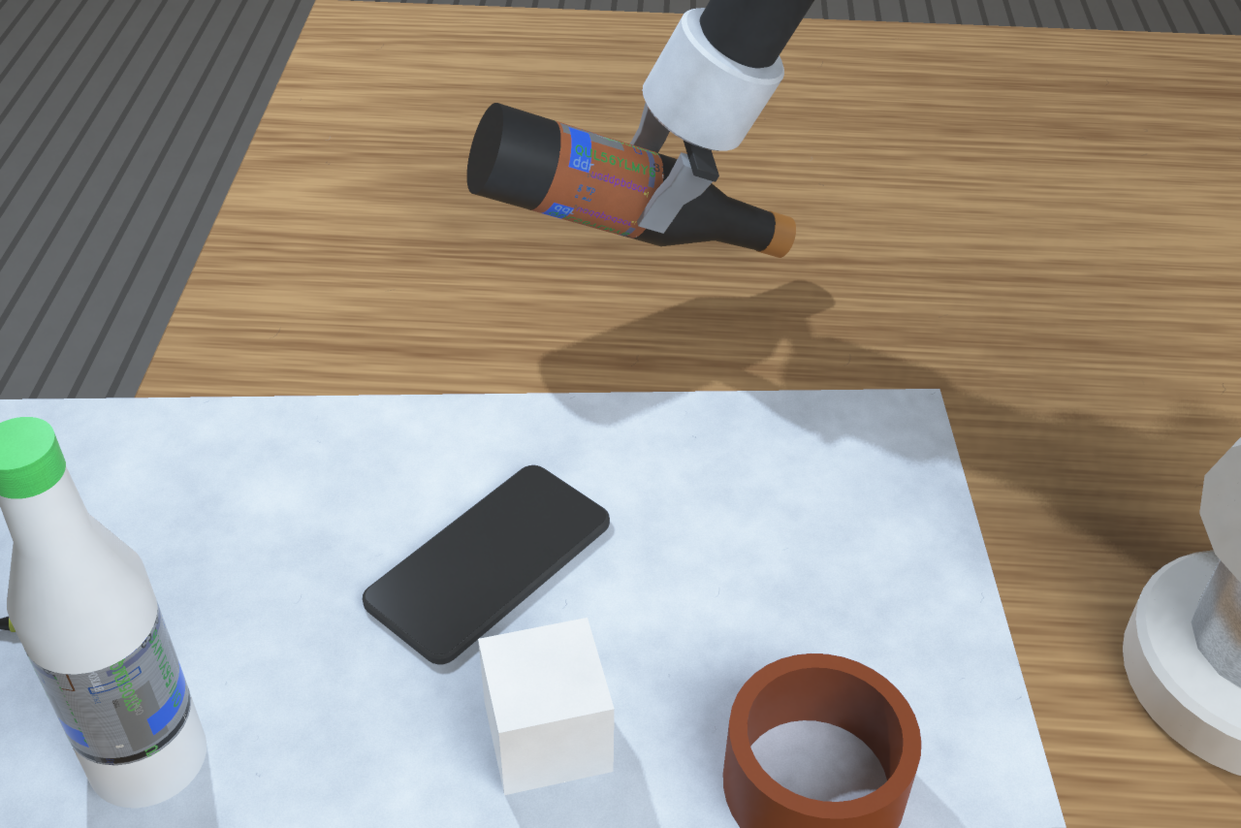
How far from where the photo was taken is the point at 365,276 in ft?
3.270

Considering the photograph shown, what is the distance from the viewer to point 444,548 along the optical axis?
2.629 feet

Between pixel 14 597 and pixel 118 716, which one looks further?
pixel 118 716

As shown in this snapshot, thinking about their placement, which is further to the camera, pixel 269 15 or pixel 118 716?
pixel 269 15

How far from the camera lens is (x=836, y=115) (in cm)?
116.1

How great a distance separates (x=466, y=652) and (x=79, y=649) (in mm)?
223

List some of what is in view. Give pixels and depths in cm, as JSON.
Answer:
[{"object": "block", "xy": [547, 705], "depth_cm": 66.7}, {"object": "bottle", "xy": [605, 184], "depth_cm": 88.2}]

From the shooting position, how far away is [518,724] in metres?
0.659

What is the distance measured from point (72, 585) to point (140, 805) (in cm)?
16.2

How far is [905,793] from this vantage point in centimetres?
65.1

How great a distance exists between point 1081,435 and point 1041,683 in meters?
0.204

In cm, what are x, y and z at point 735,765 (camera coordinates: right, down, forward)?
(5.6, 17.0, 66.2)

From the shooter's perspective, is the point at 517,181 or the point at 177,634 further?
the point at 517,181

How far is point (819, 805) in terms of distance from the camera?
2.099 feet

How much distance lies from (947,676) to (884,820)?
0.123 m

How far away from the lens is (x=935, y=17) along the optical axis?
10.045 ft

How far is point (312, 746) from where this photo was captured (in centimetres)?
71.4

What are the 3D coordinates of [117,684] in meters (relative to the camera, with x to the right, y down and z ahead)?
(-0.228, 0.123, 0.621)
